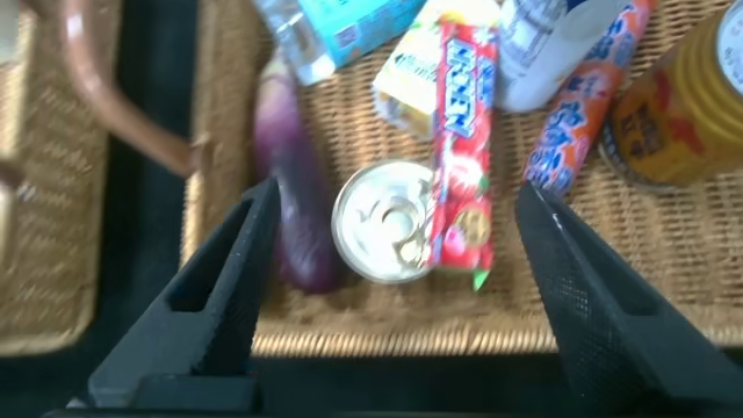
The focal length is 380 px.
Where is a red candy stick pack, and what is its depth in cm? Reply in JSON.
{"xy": [461, 151], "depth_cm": 18.0}
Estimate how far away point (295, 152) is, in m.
0.218
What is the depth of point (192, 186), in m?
0.191
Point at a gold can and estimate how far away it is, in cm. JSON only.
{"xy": [685, 105], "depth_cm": 16.5}
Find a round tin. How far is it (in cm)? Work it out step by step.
Pixel: (389, 221)
Edge pixels: (381, 161), (381, 282)
Apparent span = 282 − 161 = 121 px
Real span ≈ 6.6 cm
Depth = focal length × real span / apparent span = 380 × 6.6 / 121 = 20.7 cm
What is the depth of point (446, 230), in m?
0.176
